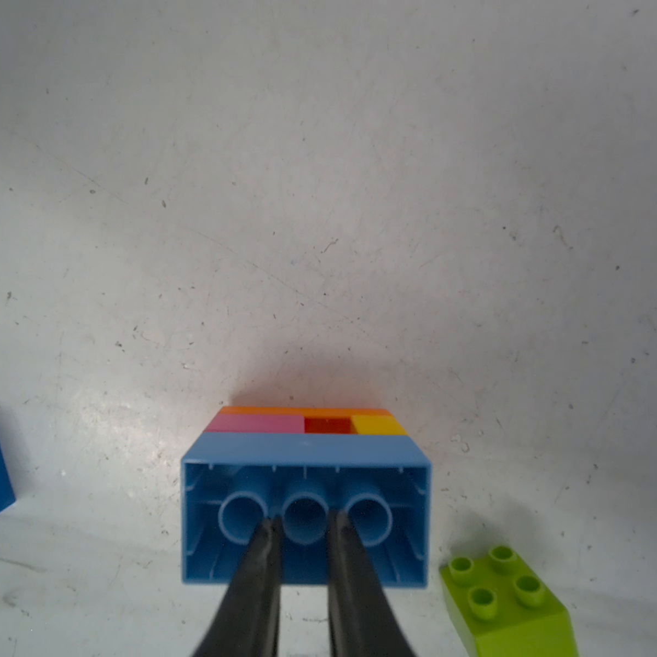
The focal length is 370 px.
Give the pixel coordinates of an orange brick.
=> x=304, y=411
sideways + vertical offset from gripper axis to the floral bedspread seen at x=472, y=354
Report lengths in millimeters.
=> No floral bedspread visible.
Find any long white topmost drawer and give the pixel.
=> Long white topmost drawer not visible.
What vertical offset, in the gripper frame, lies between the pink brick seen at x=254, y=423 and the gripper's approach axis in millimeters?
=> up by 6
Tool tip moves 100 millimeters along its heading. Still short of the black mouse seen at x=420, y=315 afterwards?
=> Black mouse not visible.
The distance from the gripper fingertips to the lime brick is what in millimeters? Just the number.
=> 84
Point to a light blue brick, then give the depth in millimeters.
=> x=306, y=449, 105 millimeters
